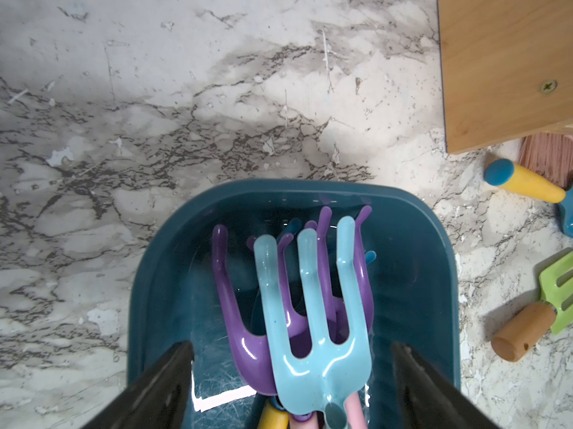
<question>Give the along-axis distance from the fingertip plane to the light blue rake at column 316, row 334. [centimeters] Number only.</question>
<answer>1.9</answer>
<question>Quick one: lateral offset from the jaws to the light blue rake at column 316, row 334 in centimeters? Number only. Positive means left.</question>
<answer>-1.3</answer>
